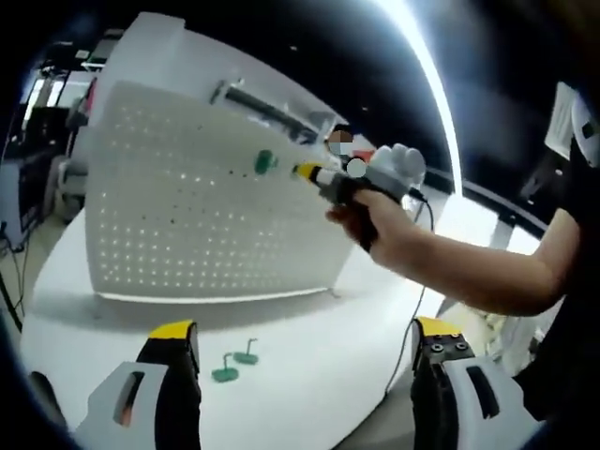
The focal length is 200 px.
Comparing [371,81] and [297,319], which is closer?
[297,319]

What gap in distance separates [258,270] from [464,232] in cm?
534.0

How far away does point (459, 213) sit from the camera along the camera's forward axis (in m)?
3.949

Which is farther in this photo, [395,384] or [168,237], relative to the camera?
[395,384]

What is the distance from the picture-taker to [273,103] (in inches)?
80.65

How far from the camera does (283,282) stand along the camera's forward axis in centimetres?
51.7

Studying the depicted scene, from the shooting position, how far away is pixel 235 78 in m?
1.648

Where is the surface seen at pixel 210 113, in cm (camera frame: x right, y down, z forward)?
(-13.9, -17.4, 24.1)

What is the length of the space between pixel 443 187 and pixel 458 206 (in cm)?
71.0

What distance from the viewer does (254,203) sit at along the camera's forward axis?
0.363m

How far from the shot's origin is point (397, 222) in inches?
7.97

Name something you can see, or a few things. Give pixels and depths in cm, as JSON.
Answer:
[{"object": "white table", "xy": [319, 375], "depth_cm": 31.0}, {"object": "white perforated mounting plate", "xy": [187, 216], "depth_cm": 29.1}]

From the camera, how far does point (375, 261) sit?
0.774 feet

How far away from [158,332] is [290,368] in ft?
1.039

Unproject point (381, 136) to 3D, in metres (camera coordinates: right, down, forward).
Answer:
(1.654, -1.964, 3.666)

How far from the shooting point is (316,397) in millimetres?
257

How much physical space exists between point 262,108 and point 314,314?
2.559 meters

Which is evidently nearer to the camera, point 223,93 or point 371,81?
point 223,93
